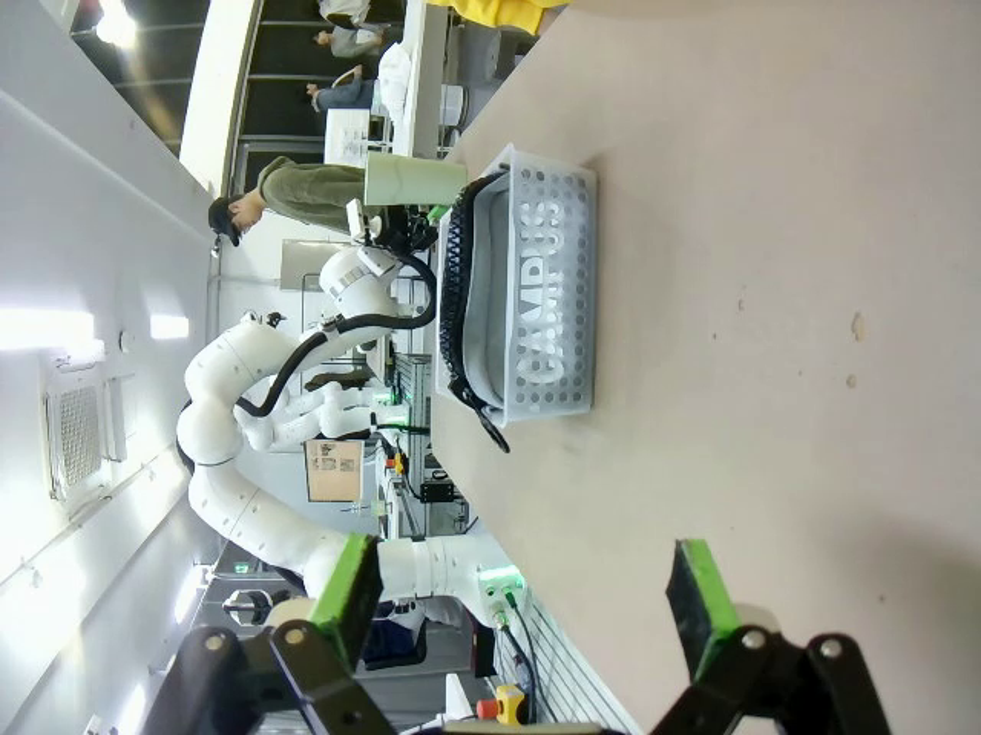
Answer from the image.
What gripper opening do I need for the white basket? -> About 0.099 m.
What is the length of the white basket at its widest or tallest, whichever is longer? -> About 0.202 m.
